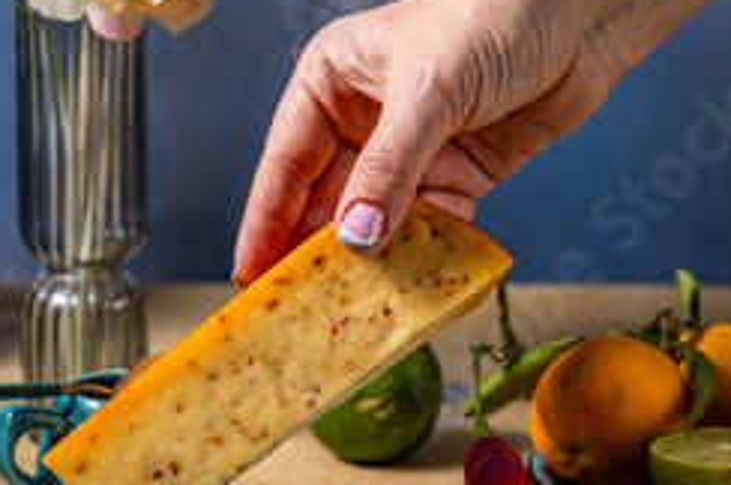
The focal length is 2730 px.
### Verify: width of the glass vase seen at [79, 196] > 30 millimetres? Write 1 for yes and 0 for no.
1

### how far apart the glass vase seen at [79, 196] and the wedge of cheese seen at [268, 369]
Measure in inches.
~11.0 inches

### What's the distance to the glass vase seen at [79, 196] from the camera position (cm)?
~120.2 centimetres

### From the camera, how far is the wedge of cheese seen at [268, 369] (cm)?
~93.9 centimetres

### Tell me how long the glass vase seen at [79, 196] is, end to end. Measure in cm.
~15.4 centimetres

